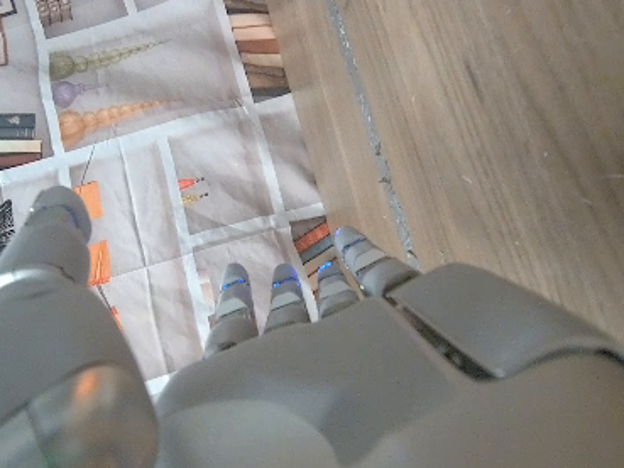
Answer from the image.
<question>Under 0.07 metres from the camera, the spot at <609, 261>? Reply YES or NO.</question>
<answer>NO</answer>
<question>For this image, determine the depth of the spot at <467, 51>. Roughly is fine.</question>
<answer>around 0.19 metres</answer>
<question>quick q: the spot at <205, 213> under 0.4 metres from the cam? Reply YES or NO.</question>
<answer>NO</answer>
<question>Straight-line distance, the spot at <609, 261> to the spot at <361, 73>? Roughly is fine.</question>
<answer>around 0.22 metres</answer>
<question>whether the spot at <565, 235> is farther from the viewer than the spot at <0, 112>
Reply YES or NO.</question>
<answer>NO</answer>
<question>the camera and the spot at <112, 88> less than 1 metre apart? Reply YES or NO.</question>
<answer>YES</answer>
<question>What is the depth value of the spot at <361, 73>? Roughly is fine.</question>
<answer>around 0.32 metres</answer>
